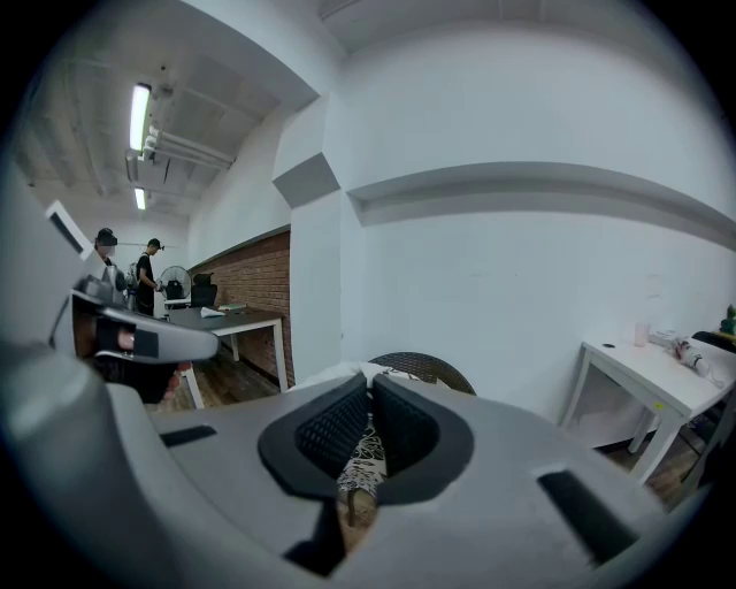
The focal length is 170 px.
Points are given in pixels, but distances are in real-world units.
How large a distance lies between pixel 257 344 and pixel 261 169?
1768mm

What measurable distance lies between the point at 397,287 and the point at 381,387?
0.794 m

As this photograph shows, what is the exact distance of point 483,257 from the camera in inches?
26.75

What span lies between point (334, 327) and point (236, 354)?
193.0 centimetres

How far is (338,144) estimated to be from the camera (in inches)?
29.48

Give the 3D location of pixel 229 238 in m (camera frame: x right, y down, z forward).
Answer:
(-1.610, -0.584, 1.632)

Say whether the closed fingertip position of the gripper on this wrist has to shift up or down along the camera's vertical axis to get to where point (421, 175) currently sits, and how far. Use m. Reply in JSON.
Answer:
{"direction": "up", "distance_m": 0.554}

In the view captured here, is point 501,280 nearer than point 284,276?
Yes

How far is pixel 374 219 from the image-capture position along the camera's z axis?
3.025 ft

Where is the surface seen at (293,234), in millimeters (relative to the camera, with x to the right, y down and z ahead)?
(-459, -336, 975)

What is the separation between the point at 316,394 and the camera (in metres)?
0.079

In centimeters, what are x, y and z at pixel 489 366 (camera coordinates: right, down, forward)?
(55.0, 35.4, 67.0)

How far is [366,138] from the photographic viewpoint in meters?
0.746

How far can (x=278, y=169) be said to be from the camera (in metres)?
0.814

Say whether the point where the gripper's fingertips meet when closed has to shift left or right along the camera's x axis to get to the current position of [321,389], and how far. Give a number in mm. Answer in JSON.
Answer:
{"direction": "left", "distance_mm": 19}

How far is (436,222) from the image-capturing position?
30.37 inches

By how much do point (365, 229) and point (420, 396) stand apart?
0.960 meters

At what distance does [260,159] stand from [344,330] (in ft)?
6.258

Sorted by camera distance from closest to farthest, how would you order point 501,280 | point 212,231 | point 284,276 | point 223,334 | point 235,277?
point 501,280, point 223,334, point 284,276, point 235,277, point 212,231

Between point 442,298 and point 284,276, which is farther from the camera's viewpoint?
point 284,276

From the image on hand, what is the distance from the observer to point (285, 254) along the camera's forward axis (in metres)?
1.317

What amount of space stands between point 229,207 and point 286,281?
1479 millimetres

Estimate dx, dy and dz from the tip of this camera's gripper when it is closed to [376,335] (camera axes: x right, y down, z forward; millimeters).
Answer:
(44, 199, 828)

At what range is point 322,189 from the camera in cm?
82.9

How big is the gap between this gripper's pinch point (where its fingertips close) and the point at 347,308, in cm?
76.0

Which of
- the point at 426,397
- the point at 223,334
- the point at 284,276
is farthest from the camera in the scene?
the point at 284,276

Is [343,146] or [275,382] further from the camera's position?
[275,382]
